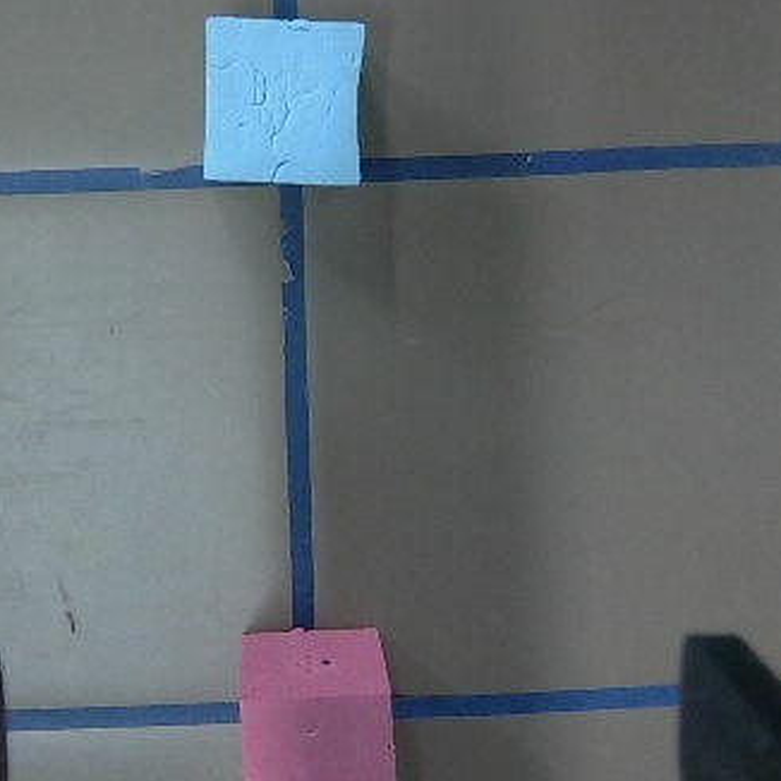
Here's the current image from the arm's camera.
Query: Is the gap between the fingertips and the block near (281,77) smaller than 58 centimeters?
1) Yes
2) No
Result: 1
